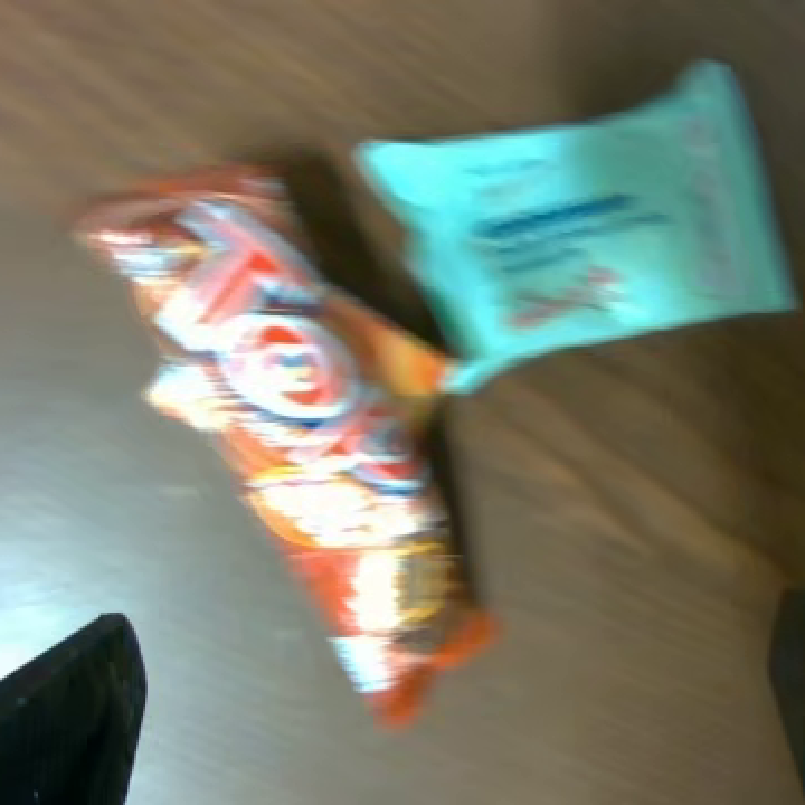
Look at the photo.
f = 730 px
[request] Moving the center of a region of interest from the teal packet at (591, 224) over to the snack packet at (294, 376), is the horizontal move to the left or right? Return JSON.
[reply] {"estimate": "left"}
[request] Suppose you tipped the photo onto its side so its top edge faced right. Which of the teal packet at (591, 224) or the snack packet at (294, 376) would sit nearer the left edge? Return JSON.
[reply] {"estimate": "the snack packet"}
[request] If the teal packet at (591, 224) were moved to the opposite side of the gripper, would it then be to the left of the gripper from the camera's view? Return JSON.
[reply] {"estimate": "yes"}
